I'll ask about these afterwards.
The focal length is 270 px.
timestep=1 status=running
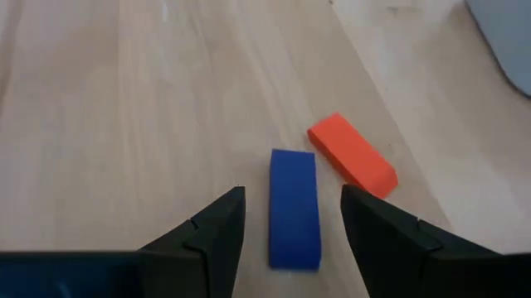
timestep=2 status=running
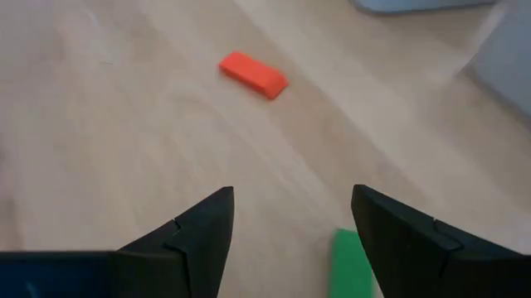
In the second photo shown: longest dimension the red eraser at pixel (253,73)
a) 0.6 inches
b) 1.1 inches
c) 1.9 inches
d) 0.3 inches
c
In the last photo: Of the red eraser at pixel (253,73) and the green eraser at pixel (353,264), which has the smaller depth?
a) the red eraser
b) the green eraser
b
